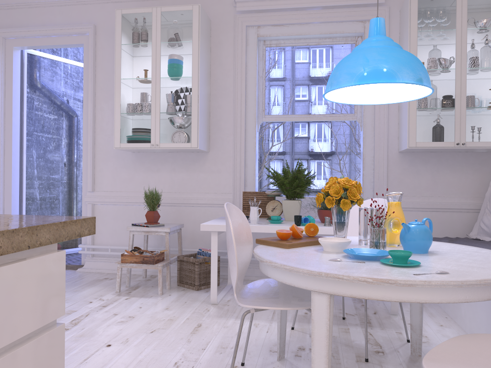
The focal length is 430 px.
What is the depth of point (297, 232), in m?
2.151
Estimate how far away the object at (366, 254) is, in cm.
176.4
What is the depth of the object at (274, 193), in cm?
372.3
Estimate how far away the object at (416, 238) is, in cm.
192.4
